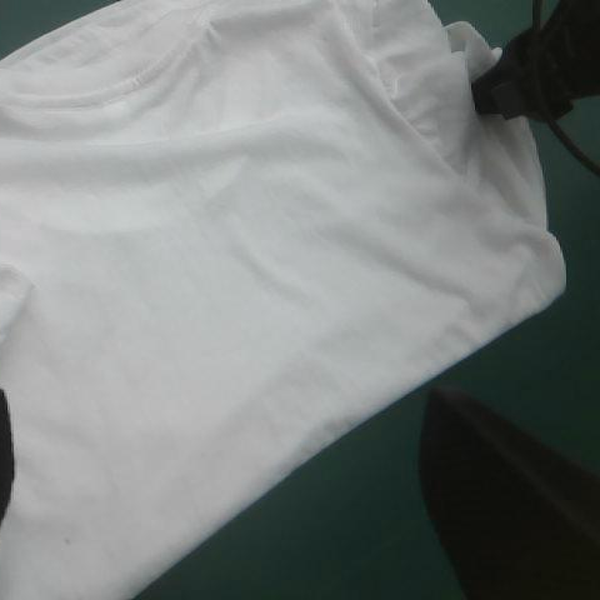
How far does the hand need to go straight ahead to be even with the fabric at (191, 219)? About 26.5 centimeters along the axis.
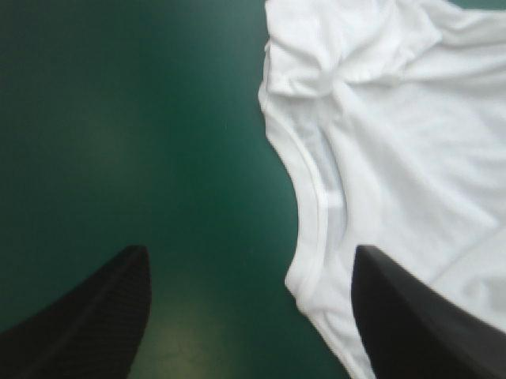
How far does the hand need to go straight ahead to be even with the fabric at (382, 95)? About 26.5 centimeters along the axis.
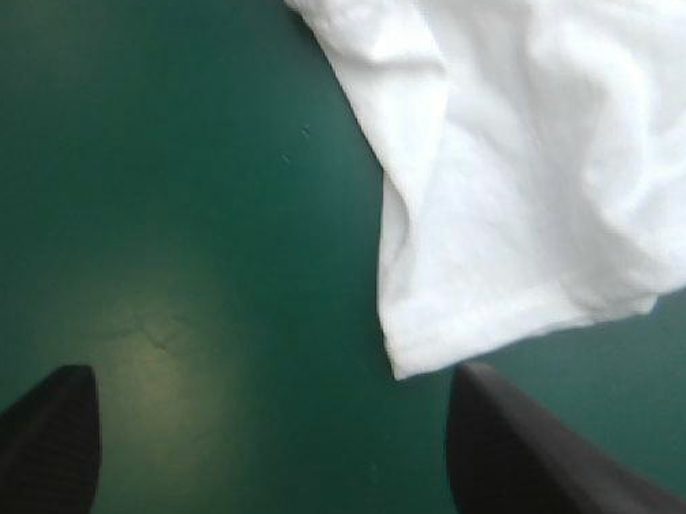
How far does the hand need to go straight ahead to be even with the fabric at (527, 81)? About 16.5 centimeters along the axis.
